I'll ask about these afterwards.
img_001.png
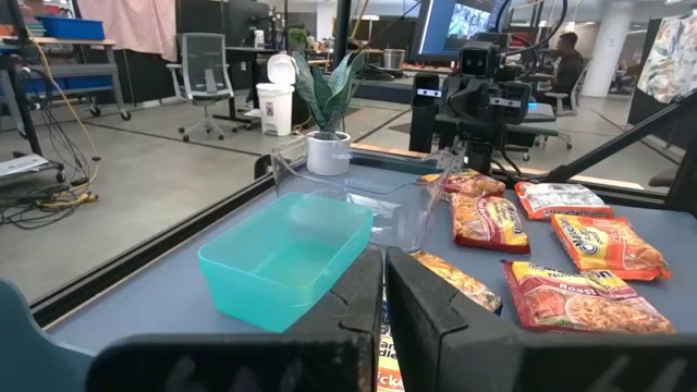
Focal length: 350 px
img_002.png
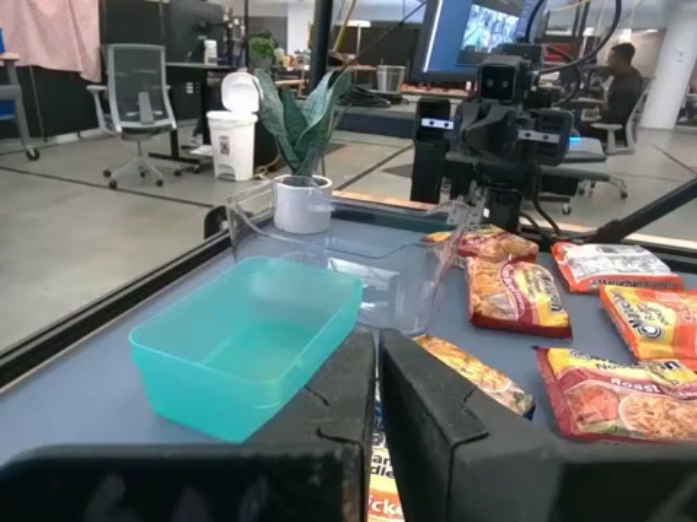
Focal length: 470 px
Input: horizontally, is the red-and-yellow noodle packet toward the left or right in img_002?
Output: Right.
